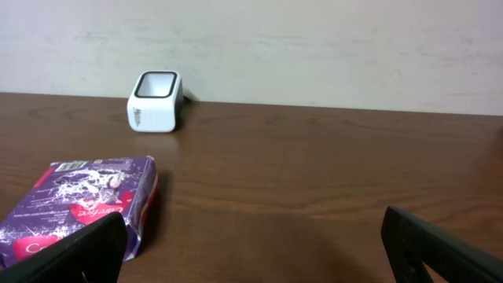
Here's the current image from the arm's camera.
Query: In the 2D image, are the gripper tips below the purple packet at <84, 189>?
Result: yes
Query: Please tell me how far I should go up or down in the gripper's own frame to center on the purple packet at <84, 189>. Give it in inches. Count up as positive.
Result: -3.4
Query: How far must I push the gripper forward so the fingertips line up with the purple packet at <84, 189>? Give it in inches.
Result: 5.7
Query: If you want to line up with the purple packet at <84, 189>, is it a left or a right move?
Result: left
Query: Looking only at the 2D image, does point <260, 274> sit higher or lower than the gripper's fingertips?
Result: lower
